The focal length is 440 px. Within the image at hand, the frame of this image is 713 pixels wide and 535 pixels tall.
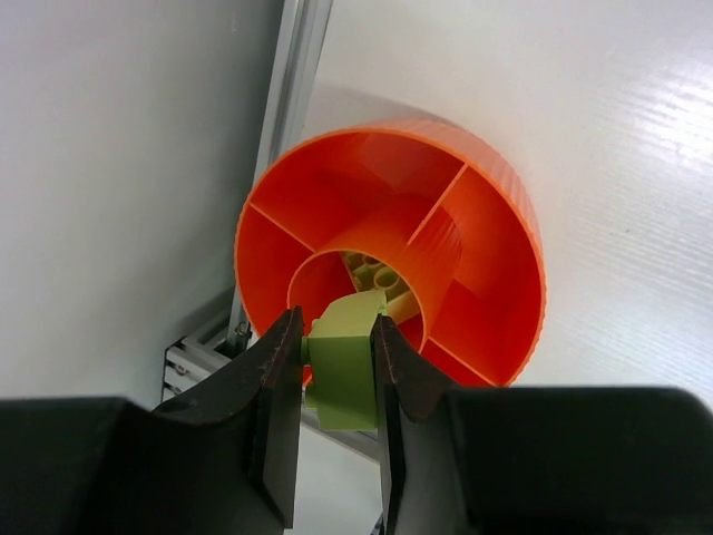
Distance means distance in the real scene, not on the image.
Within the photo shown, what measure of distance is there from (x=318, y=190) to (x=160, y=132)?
0.136m

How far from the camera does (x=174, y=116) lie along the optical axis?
30.4 centimetres

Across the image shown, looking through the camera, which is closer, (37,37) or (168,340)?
(37,37)

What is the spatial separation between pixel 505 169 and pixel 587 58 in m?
0.070

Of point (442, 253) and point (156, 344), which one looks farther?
point (156, 344)

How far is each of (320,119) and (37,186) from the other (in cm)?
16.5

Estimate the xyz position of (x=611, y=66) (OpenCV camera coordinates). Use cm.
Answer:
(12.4, -10.0, 21.4)

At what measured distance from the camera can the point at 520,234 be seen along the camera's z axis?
0.748ft

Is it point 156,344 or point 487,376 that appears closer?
point 487,376

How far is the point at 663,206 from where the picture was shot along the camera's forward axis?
22.8 centimetres

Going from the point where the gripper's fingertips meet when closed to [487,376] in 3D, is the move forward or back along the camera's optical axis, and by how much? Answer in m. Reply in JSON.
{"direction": "forward", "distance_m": 0.047}

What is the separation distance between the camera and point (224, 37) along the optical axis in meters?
0.311

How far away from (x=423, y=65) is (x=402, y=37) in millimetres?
19

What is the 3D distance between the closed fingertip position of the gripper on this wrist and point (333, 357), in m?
0.024

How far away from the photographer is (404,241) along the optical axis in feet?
0.603

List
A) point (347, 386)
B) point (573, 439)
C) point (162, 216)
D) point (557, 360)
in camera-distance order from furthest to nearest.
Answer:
1. point (162, 216)
2. point (557, 360)
3. point (347, 386)
4. point (573, 439)

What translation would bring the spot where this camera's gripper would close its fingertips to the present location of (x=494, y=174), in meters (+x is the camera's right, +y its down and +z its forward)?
(0.060, -0.056, 0.025)

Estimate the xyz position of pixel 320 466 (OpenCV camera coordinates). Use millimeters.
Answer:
(-36, 177, 387)

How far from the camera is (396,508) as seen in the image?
7.7 cm

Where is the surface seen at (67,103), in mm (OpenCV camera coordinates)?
(-158, -89, 232)

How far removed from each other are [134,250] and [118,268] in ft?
0.056

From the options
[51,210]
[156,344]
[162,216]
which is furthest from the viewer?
[156,344]

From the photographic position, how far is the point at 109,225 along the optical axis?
0.973 ft

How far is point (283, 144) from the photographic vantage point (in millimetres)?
338

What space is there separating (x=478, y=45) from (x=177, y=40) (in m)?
0.187

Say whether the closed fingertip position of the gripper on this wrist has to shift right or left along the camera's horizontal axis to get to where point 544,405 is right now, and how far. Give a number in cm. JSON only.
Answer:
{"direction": "right", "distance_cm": 2.1}

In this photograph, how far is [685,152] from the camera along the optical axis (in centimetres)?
21.6
